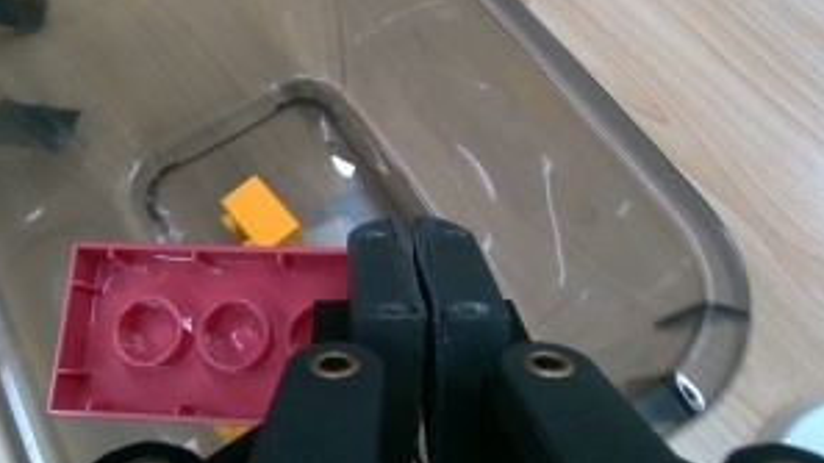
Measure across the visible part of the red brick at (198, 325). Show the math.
Real size: about 3.0 cm
Edges: (196, 418), (200, 246)
Size in the image = sqrt((200 - 196)^2 + (418 - 246)^2) = 172 px
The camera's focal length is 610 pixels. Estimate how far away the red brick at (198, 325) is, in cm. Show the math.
Distance = focal length * real size / size in the image = 610 * 3.0 / 172 = 10.6 cm
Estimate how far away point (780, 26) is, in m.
0.308
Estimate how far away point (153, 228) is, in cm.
29.0
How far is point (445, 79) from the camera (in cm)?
22.0
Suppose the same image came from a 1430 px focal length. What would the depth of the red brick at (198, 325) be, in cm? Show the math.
Distance = focal length * real size / size in the image = 1430 * 3.0 / 172 = 24.9 cm
